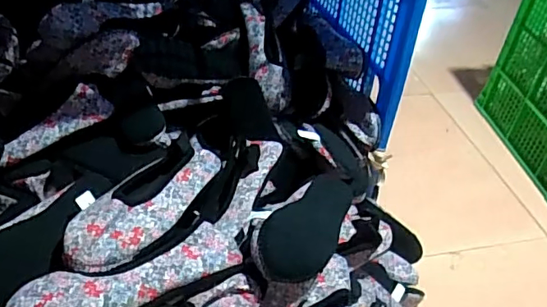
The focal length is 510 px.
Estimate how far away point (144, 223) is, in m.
0.605
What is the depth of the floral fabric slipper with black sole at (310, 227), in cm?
70.1
